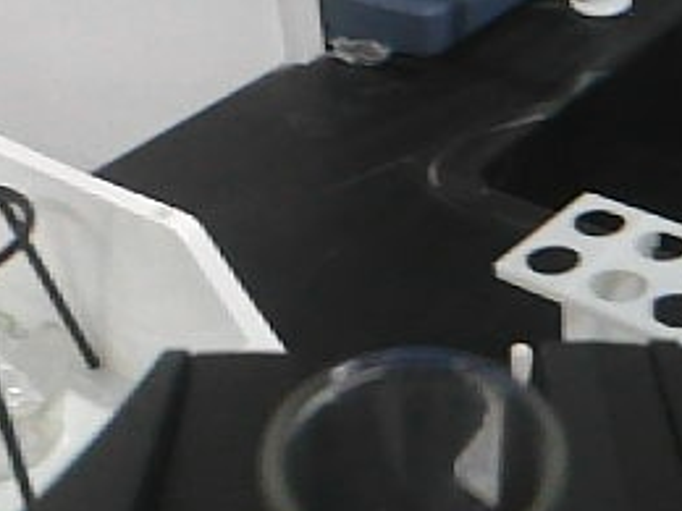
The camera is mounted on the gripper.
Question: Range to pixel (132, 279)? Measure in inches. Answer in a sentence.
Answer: The camera sees pixel (132, 279) at a depth of 23.9 inches.

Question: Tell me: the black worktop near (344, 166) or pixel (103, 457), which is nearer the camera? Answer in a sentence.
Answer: Depth-wise, of the black worktop near (344, 166) and pixel (103, 457), the nearer is pixel (103, 457).

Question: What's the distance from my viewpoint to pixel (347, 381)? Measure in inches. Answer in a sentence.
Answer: Along the camera's viewing axis, pixel (347, 381) is 3.7 inches out.

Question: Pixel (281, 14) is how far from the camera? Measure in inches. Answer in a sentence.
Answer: Relative to the camera, pixel (281, 14) sits at a depth of 36.2 inches.

